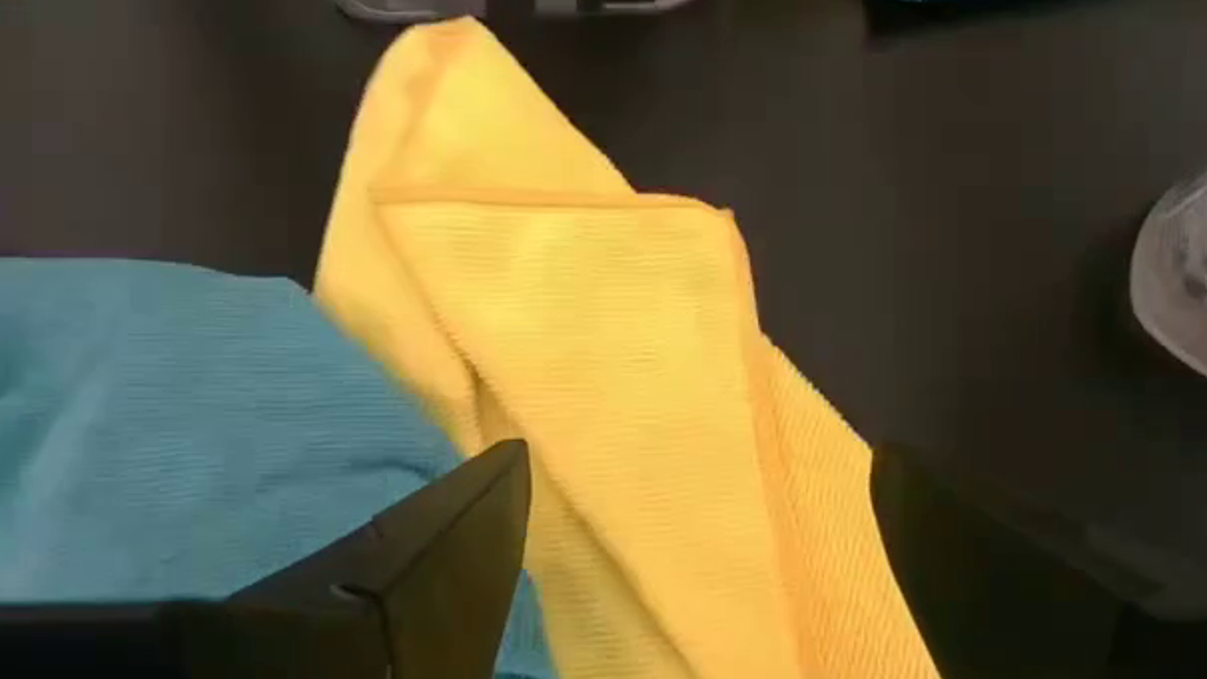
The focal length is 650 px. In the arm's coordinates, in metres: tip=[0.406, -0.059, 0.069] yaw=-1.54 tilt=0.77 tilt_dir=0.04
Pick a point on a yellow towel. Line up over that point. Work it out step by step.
Yellow towel: pixel (597, 374)
Where the gripper would land: (683, 523)
Gap right in the picture ≈ -0.023 m
Gap up in the picture ≈ 0.040 m
Picture right, in the arm's axes = (cos(yaw), sin(yaw)) = (cos(-1.54), sin(-1.54)) = (0.031, -1.000)
Picture up, in the arm's axes = (-sin(yaw), cos(yaw)) = (1.000, 0.031)
Move = gap right · picture right + gap up · picture up = -0.023 · (0.031, -1.000) + 0.040 · (1.000, 0.031) = (0.039, 0.024) m
New position = tip + move = (0.406, -0.059) + (0.039, 0.024) = (0.445, -0.035) m
Length of the move = √(0.039² + 0.024²) = 0.046 m
Already lined up (within 0.02 m)? 0.046 ≥ 0.02, so no
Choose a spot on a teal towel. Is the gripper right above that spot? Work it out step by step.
Teal towel: pixel (180, 412)
Where the gripper would land: (683, 523)
Gap right in the picture ≈ -0.128 m
Gap up in the picture ≈ 0.025 m
Picture right, in the arm's axes = (cos(yaw), sin(yaw)) = (cos(-1.54), sin(-1.54)) = (0.031, -1.000)
Picture up, in the arm's axes = (-sin(yaw), cos(yaw)) = (1.000, 0.031)
Move = gap right · picture right + gap up · picture up = -0.128 · (0.031, -1.000) + 0.025 · (1.000, 0.031) = (0.021, 0.129) m
New position = tip + move = (0.406, -0.059) + (0.021, 0.129) = (0.427, 0.070) m
Length of the move = √(0.021² + 0.129²) = 0.131 m
Lined up (within 0.02 m)? 0.131 ≥ 0.02, so no
